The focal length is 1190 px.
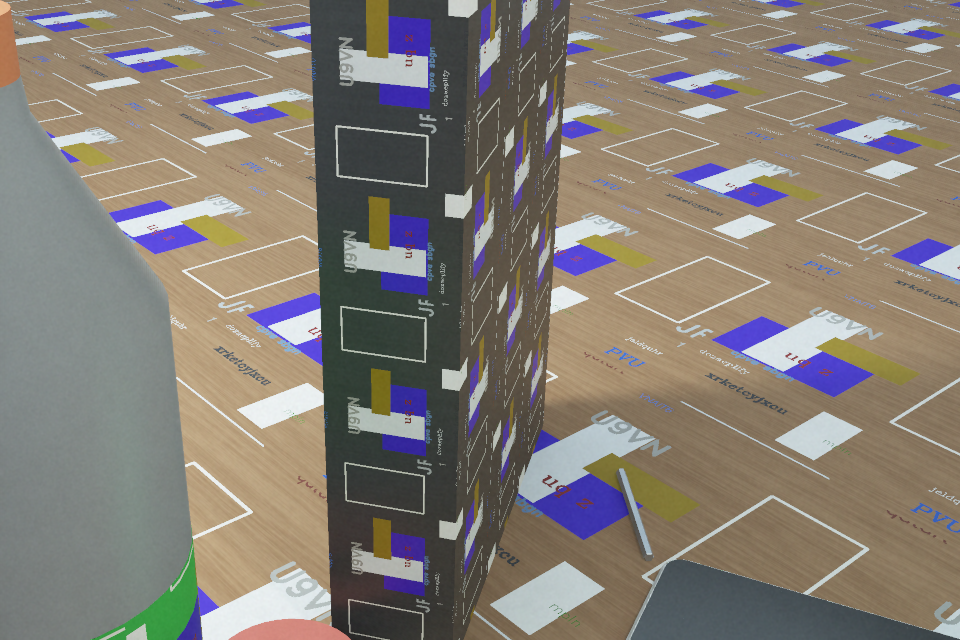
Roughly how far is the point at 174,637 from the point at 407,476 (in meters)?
0.15

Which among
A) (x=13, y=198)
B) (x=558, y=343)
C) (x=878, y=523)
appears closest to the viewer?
(x=13, y=198)

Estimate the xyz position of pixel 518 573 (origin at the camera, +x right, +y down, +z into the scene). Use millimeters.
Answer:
(19, 124, 584)

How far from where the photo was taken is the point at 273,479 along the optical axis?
2.125 ft

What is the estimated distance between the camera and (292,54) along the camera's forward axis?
141.9cm

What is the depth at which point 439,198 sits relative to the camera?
0.42 metres

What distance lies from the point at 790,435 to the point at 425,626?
0.29 metres

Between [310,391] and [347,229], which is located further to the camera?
[310,391]

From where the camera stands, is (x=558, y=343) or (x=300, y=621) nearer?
(x=300, y=621)

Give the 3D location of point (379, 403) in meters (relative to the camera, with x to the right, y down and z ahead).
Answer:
(-0.040, 0.033, 0.469)

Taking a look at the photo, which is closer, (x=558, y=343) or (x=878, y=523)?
(x=878, y=523)

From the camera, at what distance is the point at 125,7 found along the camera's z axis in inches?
63.18

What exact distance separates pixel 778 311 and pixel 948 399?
0.465 feet

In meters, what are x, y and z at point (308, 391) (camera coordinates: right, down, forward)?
(-0.105, 0.044, 0.731)

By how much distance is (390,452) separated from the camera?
1.570 feet

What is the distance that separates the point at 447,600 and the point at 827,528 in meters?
0.23

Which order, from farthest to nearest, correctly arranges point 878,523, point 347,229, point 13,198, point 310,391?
point 310,391, point 878,523, point 347,229, point 13,198

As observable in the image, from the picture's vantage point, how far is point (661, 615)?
548 mm

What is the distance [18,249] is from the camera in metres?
0.28

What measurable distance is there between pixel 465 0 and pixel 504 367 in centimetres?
20.3

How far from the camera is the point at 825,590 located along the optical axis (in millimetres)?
579

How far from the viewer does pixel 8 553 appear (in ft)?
0.96

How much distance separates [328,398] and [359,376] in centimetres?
1.8
